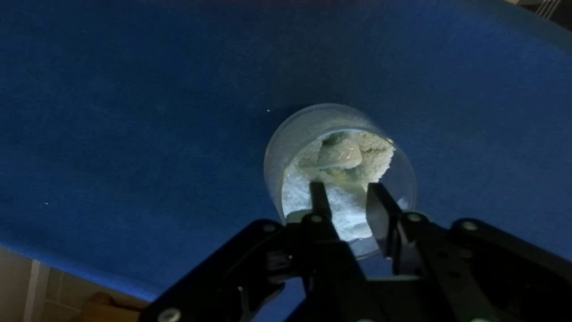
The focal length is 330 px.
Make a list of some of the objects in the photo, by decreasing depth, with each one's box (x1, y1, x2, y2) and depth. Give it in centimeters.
blue tablecloth: [0, 0, 572, 300]; 26.3 cm
white powder: [282, 131, 395, 241]; 18.6 cm

